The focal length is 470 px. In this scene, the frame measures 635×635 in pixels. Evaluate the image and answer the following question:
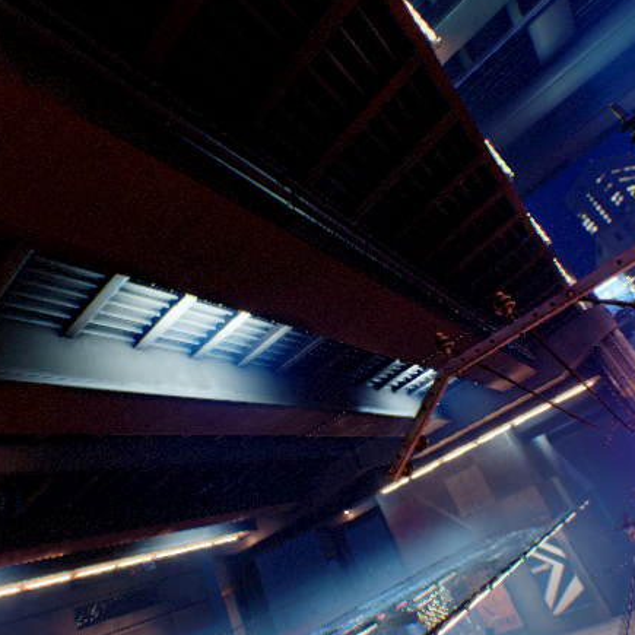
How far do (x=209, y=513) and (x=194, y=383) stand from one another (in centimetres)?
1462

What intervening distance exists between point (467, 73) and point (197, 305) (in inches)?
991

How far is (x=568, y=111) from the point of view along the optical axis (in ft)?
121

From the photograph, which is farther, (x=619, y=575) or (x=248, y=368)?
(x=619, y=575)

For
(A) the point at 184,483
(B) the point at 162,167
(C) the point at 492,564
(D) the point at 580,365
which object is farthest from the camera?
(D) the point at 580,365

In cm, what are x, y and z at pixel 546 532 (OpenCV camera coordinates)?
(1149, 1084, 2233)

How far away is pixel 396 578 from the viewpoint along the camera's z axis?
33661 millimetres

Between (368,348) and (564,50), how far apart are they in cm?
2917

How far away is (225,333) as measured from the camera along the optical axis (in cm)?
1248

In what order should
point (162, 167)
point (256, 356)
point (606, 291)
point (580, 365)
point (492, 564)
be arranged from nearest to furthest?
point (162, 167) → point (256, 356) → point (492, 564) → point (580, 365) → point (606, 291)

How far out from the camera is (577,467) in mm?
72995

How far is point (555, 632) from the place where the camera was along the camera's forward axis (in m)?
29.3

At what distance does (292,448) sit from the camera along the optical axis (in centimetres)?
2688

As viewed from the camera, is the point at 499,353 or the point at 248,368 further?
the point at 499,353

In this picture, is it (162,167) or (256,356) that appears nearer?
(162,167)

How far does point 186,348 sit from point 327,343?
5.16 metres

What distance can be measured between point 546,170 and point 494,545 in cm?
3022

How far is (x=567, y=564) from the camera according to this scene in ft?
95.7

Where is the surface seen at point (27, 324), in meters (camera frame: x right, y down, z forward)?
(-5.99, 0.21, 9.69)

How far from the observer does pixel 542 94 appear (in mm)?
32453

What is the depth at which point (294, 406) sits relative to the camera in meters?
15.3

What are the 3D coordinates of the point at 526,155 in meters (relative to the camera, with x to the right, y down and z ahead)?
(16.69, -12.67, 38.93)

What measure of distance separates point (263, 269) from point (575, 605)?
108 feet
